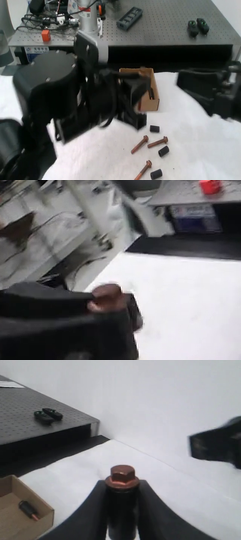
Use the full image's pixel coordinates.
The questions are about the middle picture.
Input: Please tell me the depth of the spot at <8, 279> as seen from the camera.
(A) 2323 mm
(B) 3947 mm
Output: (A) 2323 mm
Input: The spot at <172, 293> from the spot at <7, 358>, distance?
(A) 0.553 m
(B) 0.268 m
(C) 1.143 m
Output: (A) 0.553 m
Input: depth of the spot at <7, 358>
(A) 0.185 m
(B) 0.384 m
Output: (A) 0.185 m
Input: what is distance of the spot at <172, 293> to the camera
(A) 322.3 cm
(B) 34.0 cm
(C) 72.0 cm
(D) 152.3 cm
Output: (C) 72.0 cm
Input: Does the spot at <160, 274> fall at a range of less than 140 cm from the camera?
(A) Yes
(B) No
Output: (A) Yes
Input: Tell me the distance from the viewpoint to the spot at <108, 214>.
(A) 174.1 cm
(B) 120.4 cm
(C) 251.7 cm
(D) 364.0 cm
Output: (C) 251.7 cm
